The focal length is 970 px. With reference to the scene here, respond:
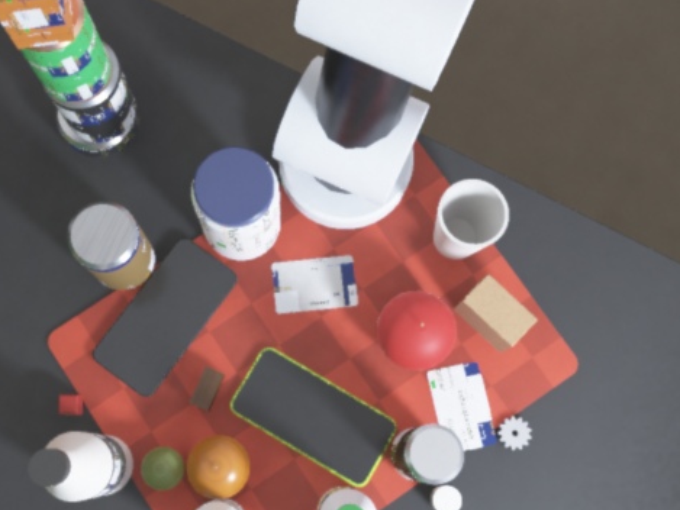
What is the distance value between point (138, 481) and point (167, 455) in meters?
0.057

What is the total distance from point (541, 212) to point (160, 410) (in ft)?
1.497

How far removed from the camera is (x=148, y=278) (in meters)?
1.010

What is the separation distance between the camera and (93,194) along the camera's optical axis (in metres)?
1.036

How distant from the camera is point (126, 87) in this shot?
0.963 m

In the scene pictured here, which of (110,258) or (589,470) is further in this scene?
(589,470)

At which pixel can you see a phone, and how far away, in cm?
[313,416], 98.9 cm

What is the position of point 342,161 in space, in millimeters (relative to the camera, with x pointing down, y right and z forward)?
(-87, 3, 902)

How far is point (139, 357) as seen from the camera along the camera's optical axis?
39.05 inches

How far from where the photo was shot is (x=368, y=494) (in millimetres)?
984

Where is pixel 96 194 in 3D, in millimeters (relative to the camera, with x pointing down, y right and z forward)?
(-65, -262, 1036)

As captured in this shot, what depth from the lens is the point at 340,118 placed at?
2.814 ft

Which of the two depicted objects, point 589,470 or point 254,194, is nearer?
point 254,194

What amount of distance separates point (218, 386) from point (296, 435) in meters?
0.094

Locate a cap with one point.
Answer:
[445,500]

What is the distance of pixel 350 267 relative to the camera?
3.378 ft

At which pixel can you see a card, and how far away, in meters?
(463,404), 1.006 meters

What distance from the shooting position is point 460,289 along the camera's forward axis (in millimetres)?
1032

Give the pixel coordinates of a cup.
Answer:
(469,219)

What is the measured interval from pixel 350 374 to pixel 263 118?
0.295m

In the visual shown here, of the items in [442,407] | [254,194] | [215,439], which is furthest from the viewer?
[442,407]
